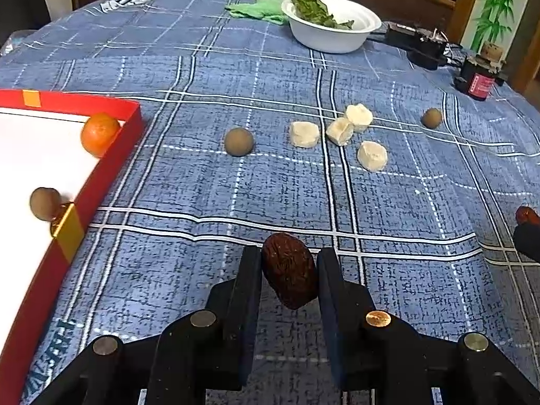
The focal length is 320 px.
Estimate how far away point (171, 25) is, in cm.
45.4
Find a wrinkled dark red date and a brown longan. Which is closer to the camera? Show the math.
Wrinkled dark red date: pixel (289, 268), depth ≈ 10.8 cm
Brown longan: pixel (44, 203), depth ≈ 16.3 cm
Depths: 10.8 < 16.3
Closer: wrinkled dark red date
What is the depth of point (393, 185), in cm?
25.4
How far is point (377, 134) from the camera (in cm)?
30.6
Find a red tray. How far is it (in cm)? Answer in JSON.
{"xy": [92, 192], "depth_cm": 18.5}
